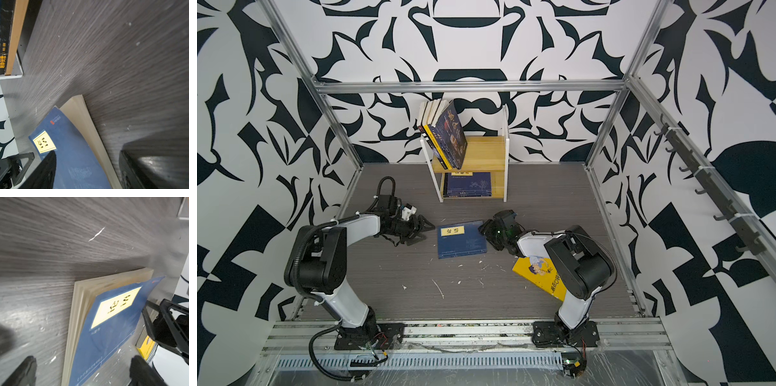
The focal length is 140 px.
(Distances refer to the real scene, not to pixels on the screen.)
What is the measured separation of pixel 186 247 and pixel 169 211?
0.366 metres

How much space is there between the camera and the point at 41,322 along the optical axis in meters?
0.110

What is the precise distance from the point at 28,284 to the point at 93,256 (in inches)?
2.65

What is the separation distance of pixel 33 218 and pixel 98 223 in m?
0.062

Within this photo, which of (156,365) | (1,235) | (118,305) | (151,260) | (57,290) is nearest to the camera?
(1,235)

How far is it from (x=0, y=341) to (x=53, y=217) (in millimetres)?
81

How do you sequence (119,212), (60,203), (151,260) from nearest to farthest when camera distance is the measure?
(60,203) → (119,212) → (151,260)

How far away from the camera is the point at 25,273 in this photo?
8.5cm

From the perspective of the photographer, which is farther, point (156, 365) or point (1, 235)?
point (156, 365)

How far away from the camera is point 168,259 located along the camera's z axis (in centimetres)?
38.9

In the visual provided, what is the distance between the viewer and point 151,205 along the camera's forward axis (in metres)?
0.197

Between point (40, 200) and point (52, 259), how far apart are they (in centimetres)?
3.4

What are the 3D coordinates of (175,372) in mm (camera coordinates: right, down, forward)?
(409, 387, 800)

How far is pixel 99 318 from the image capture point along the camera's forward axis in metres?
0.151

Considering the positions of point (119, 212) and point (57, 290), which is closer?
point (57, 290)

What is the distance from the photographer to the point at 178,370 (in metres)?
0.794

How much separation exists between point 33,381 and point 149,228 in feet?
0.745

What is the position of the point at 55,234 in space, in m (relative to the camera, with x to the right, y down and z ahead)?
(-0.027, -0.036, 0.093)

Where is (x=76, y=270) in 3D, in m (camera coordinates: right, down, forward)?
(-0.016, -0.017, 0.122)

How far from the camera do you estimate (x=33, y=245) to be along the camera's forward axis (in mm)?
83

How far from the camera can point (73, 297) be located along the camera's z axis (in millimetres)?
130

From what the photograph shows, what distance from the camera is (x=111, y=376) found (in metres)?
0.319
